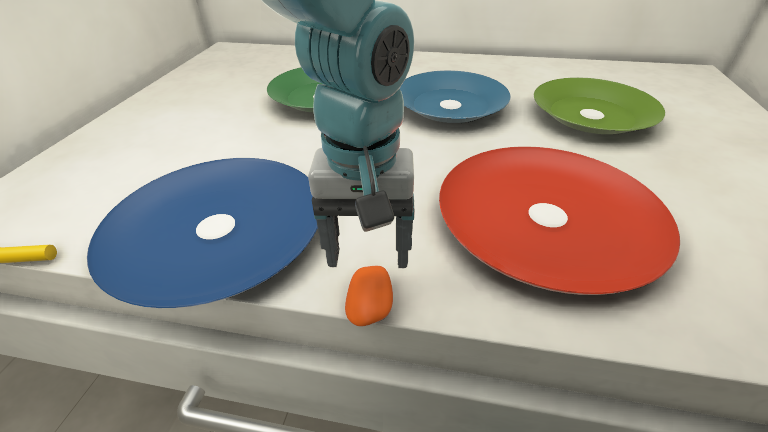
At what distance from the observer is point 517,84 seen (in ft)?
3.215

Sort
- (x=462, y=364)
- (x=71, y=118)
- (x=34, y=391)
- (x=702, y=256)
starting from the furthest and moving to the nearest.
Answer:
(x=34, y=391) > (x=71, y=118) > (x=702, y=256) > (x=462, y=364)

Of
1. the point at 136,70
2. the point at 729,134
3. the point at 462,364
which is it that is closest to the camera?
the point at 462,364

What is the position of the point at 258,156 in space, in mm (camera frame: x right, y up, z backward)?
(-238, 113, -747)

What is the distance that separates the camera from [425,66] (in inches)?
42.64

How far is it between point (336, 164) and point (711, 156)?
0.745m

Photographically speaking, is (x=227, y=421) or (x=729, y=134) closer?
(x=227, y=421)

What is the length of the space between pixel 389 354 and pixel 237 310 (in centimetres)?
20.3

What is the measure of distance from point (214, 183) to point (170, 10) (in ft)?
2.580

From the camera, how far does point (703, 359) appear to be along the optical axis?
1.387 ft

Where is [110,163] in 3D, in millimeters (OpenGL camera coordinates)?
(-512, 98, -738)

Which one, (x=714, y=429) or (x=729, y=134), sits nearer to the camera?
(x=714, y=429)

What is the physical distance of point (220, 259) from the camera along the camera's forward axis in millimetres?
541

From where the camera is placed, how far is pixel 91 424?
1075 millimetres

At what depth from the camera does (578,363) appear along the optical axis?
17.24 inches

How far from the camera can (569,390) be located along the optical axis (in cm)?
47.7

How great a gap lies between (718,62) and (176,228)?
138.5 cm

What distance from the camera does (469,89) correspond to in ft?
3.083

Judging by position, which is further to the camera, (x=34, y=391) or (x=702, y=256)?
(x=34, y=391)

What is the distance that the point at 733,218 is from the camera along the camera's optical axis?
0.592m

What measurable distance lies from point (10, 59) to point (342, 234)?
2.455ft

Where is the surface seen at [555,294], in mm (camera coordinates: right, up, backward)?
(214, -98, -491)

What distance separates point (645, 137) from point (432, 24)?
2.188 ft
